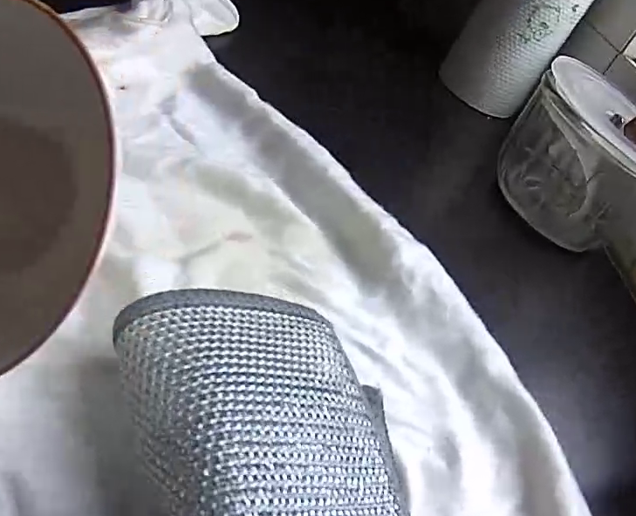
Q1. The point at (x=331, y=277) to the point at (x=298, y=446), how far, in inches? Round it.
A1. Approximately 5 in.

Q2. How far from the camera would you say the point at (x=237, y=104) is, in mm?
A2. Approximately 322 mm.

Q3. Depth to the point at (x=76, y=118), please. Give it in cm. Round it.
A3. Approximately 16 cm.

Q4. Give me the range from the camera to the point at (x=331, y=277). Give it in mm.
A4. Approximately 265 mm.

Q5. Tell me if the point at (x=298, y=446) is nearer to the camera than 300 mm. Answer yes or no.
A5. Yes.

